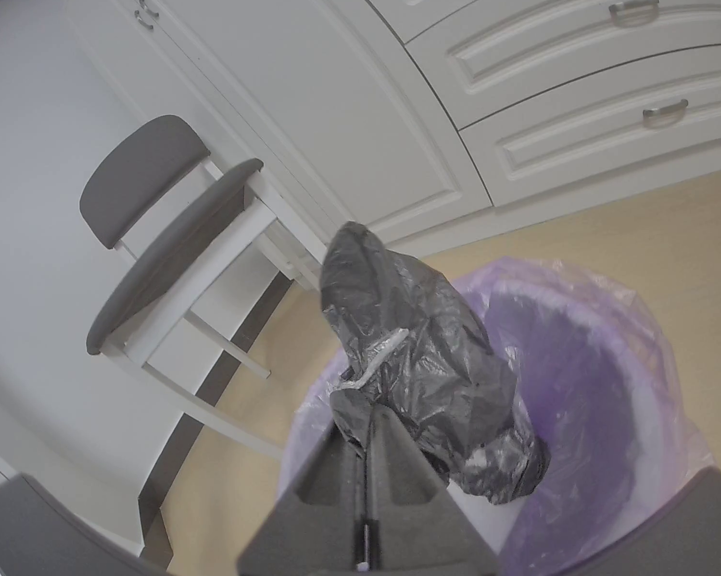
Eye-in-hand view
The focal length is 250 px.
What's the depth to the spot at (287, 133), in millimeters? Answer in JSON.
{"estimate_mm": 519}
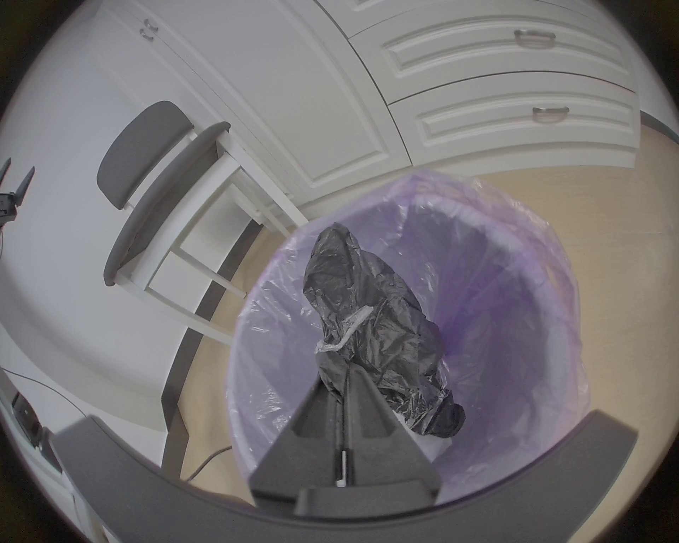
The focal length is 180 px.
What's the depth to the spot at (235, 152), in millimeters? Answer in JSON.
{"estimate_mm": 276}
